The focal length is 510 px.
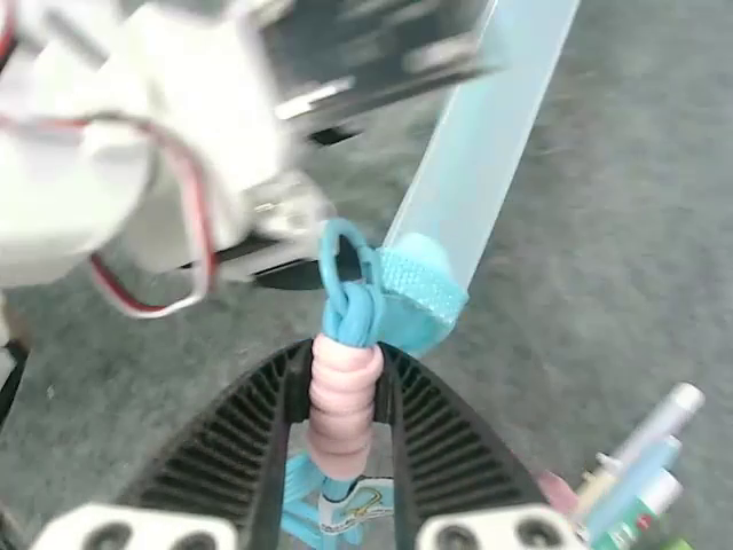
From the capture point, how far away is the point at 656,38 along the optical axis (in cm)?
32.5

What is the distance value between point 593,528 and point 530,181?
0.186 meters

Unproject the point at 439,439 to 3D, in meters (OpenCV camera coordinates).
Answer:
(0.011, 0.031, 0.097)

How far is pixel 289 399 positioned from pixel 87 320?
0.179 m

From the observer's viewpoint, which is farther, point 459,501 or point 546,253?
point 546,253

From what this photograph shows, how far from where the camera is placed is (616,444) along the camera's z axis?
0.942ft

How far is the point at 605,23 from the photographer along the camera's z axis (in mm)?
321

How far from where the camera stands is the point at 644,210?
0.308 metres

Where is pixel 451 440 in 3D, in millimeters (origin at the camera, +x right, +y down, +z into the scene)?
(14, 31, 96)

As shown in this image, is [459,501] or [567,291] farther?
[567,291]

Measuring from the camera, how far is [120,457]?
246 millimetres

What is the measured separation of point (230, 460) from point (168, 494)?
0.037 ft

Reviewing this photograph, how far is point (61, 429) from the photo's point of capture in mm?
242

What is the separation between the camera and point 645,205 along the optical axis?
12.14 inches

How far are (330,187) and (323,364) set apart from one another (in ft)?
0.556

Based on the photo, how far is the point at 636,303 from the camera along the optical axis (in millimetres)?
298

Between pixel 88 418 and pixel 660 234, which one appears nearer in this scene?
pixel 88 418

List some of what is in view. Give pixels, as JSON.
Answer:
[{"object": "pouch", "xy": [493, 149]}]
